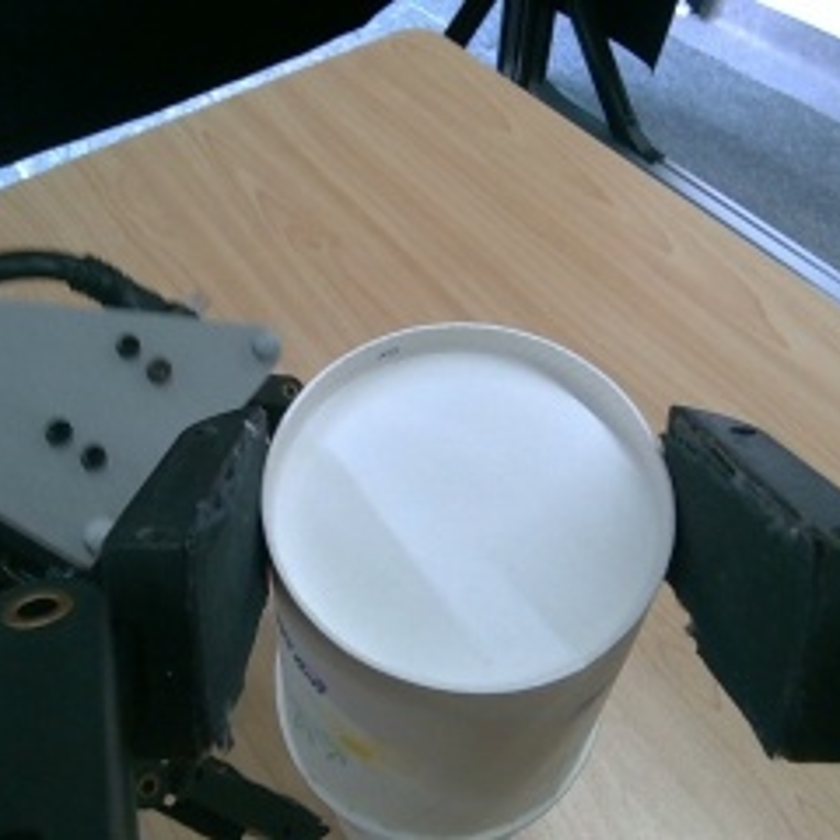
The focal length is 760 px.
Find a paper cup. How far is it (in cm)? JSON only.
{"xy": [467, 488], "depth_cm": 10.1}
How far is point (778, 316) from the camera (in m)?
0.404
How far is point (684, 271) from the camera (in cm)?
42.5
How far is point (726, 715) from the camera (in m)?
0.288
